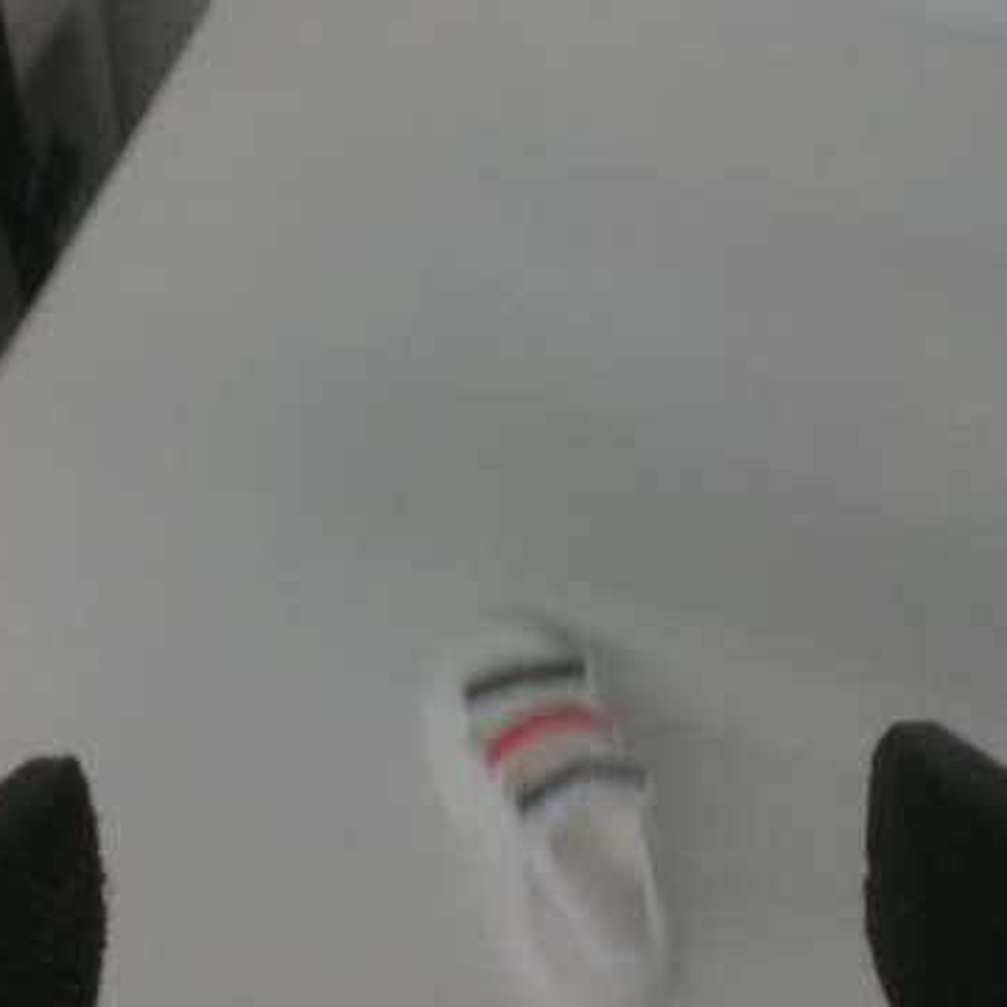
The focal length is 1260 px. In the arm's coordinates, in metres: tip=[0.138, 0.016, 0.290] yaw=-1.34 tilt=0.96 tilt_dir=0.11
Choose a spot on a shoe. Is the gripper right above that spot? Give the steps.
Shoe: at (555, 801)
Going straight down, the gripper lands: below the picture
Error right in the picture ≈ 0.055 m
Error up in the picture ≈ 0.082 m
Picture right, in the arm's axes = (cos(yaw), sin(yaw)) = (cos(-1.34), sin(-1.34)) = (0.229, -0.973)
Picture up, in the arm's axes = (-sin(yaw), cos(yaw)) = (0.973, 0.229)
Move = error right × picture right + error up × picture up = 0.055 × (0.229, -0.973) + 0.082 × (0.973, 0.229) = (0.092, -0.035) m
New position = tip + move = (0.138, 0.016) + (0.092, -0.035) = (0.230, -0.019) m
Length of the move = √(0.092² + (-0.035)²) = 0.098 m
Lined up (within 0.02 m)? 0.098 ≥ 0.02, so no
